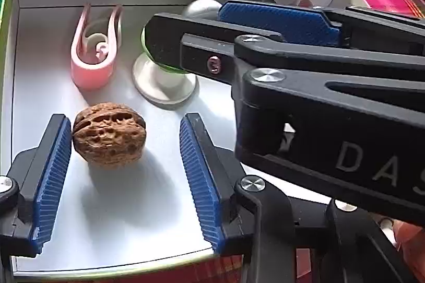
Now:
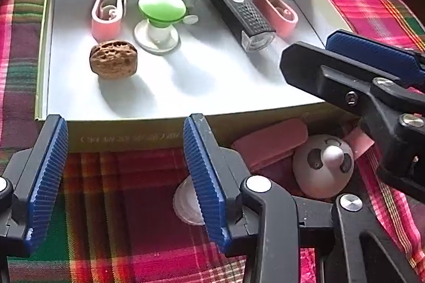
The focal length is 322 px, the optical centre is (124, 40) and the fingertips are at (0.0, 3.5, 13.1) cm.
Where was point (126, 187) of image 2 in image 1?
out of view
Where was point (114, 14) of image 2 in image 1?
[104, 52]
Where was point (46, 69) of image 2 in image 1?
[3, 140]
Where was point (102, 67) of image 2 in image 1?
[95, 155]
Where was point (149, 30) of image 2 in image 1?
[154, 72]
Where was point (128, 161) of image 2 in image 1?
out of view
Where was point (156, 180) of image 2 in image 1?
out of view
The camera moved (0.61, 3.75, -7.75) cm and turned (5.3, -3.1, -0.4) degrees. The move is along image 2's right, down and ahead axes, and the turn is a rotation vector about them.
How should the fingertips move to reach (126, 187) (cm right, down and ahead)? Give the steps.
Same point in image 1: out of view, so can't triangulate
Depth ≈ 15.9 cm
Right of the camera ≈ 0.1 cm
Down from the camera ≈ 7.8 cm
From the fingertips = (right, down, depth) − fingertips = (0.1, 7.8, 15.9) − (0.0, 3.5, 13.1) = (0.1, 4.3, 2.8) cm
Between the fingers? no
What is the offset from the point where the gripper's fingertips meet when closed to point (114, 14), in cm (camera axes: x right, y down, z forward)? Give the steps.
Same point in image 1: (104, 52)
Lens distortion: small
Without the rotation = (104, 52) rotated by (-5.3, 3.1, 0.4) degrees = (121, 82)
Parallax in y = 82 − 14 = 68 px
Pixels from centre = 82 − 40 = 42 px
Depth = (focal length × move down − pixels from centre × move ahead) / parallax = (322 × 3.75 − 42 × (-7.75)) / 68 = (1207.5 − (-325.5)) / 68 = 1533 / 68 = 22.5 cm
Right of the camera = (x − centre x) × depth / focal length = (114 − 124) × 22.5 / 322 = -0.7 cm
Down from the camera = (y − centre y) × depth / focal length = (14 − 40) × 22.5 / 322 = -1.8 cm
From the fingertips = (right, down, depth) − fingertips = (-0.7, -1.8, 22.5) − (0.0, 3.5, 13.1) = (-0.7, -5.3, 9.4) cm
Between the fingers? no
